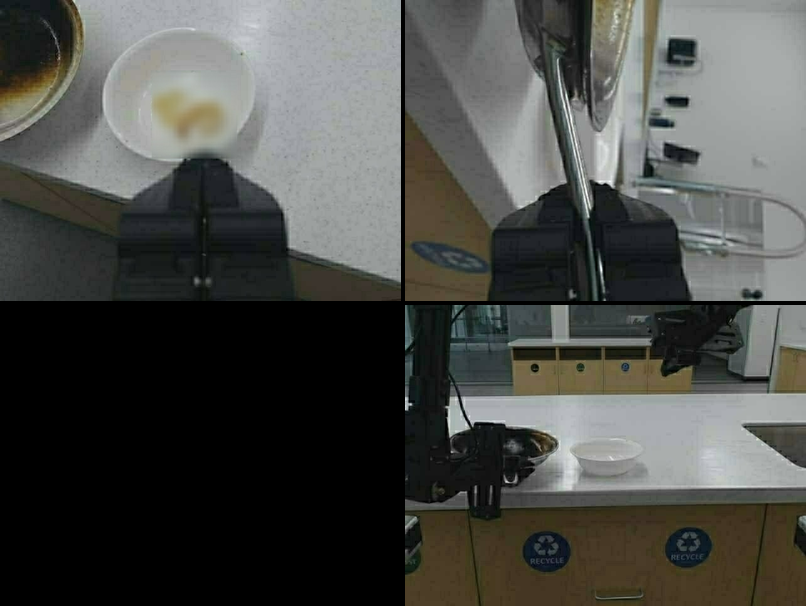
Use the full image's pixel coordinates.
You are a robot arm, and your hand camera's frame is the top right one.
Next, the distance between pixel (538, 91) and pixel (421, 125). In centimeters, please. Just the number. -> 10.5
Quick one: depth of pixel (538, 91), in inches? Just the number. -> 13.0
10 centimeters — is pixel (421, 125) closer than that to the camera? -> no
